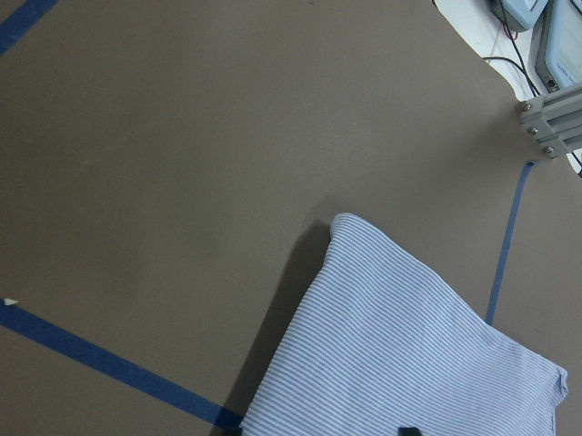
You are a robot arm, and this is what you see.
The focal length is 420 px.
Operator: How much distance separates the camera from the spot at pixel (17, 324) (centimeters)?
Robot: 19.3 cm
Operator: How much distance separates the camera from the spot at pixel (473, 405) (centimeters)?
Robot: 33.5 cm
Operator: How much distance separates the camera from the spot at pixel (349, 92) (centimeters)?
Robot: 32.9 cm
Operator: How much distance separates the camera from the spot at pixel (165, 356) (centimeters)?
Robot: 22.4 cm
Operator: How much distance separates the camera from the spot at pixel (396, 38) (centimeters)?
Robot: 36.9 cm
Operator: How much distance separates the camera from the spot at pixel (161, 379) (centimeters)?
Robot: 22.2 cm
